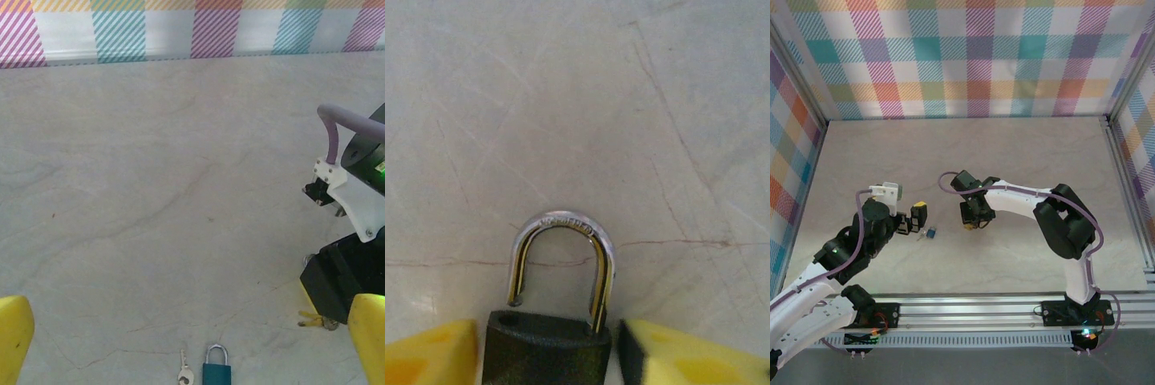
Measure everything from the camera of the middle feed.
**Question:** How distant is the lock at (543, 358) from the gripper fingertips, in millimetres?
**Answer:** 13 millimetres.

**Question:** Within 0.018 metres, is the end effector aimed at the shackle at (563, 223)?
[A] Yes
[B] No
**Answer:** B

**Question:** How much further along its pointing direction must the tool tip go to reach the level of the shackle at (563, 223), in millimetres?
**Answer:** 8 millimetres.

